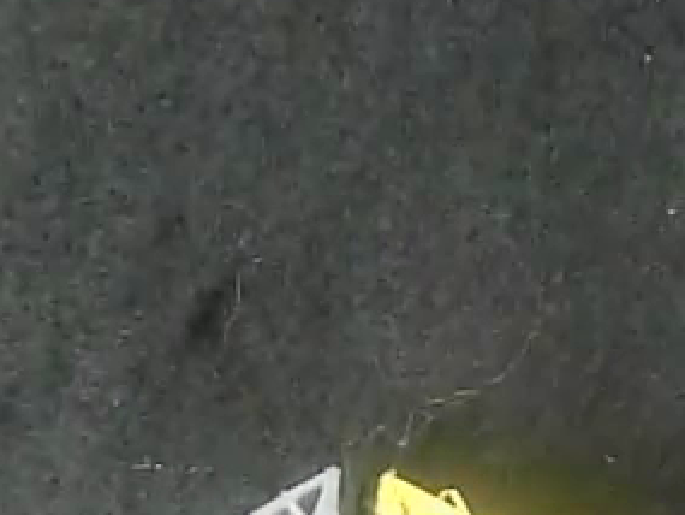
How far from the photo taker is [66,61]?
0.557 feet

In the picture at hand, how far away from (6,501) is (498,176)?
86 millimetres

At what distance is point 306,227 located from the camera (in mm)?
160

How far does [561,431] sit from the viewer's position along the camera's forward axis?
0.492 ft

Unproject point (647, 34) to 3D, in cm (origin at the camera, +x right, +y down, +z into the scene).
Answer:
(4.3, -3.1, 15.2)

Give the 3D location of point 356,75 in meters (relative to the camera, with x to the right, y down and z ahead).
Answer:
(0.002, -0.026, 0.161)

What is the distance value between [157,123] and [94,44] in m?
0.015

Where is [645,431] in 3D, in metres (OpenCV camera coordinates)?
(0.042, 0.024, 0.147)

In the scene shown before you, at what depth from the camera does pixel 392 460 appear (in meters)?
0.155

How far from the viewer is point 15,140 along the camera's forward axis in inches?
6.70

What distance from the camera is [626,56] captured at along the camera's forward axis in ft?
0.501

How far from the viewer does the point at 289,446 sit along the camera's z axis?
158 millimetres

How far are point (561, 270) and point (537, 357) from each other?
1.3 cm

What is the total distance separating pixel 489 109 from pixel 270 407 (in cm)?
5.3

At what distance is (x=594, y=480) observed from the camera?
0.148m

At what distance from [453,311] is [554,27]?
0.043 meters

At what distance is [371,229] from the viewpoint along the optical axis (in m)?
0.158

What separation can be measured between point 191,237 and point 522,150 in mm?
50
